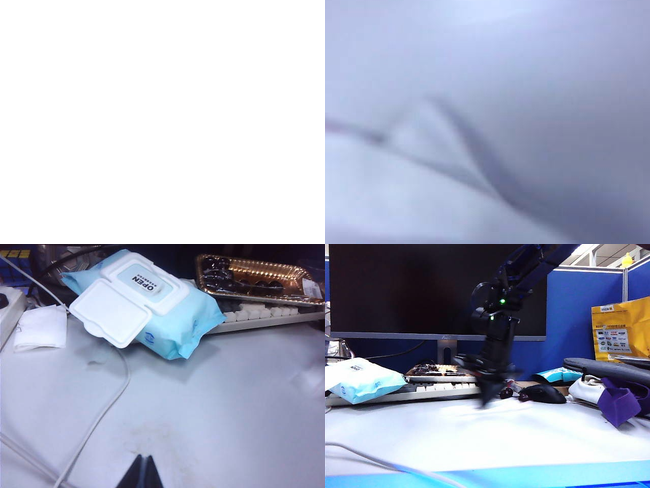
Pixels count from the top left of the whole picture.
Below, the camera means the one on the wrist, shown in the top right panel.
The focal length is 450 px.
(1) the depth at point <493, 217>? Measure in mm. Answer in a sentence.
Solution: Relative to the camera, point <493, 217> sits at a depth of 108 mm.
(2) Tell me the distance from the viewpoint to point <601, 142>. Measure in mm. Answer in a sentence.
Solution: As far as I can tell, point <601, 142> is 85 mm from the camera.
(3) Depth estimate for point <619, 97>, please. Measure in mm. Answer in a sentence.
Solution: From where the picture was taken, point <619, 97> is about 82 mm away.
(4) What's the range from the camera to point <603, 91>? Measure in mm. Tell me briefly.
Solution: The z-distance from the camera to point <603, 91> is 82 mm.
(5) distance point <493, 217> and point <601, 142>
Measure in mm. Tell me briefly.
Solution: Point <493, 217> and point <601, 142> sit about 36 mm from each other.
